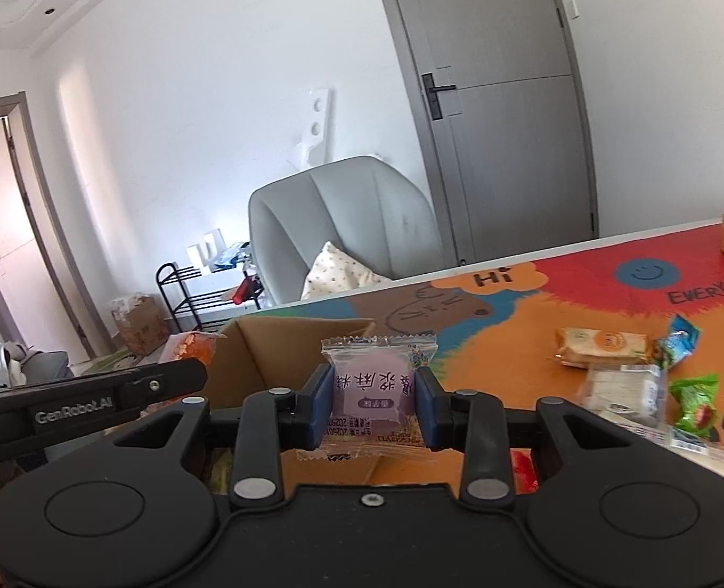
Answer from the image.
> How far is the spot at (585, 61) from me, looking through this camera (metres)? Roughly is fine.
1.39 m.
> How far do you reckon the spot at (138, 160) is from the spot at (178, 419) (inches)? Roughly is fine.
97 in.
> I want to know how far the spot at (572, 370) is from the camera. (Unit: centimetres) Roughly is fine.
32 cm.
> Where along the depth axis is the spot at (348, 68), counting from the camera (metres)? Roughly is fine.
1.69 m.
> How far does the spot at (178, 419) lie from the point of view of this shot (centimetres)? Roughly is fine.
8 cm.
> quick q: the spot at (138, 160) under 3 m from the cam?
Yes.
